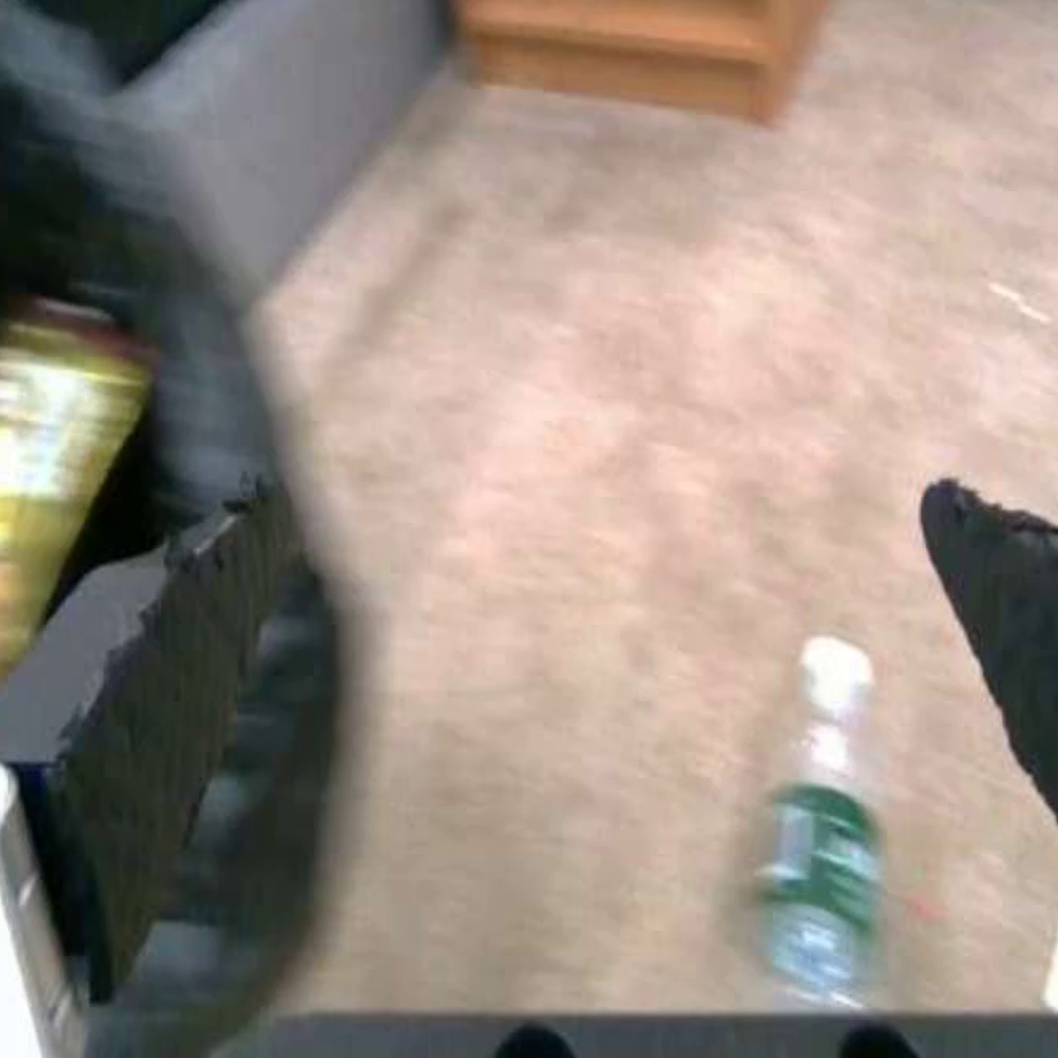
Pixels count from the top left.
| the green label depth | 0.377 metres |
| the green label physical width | 0.052 metres |
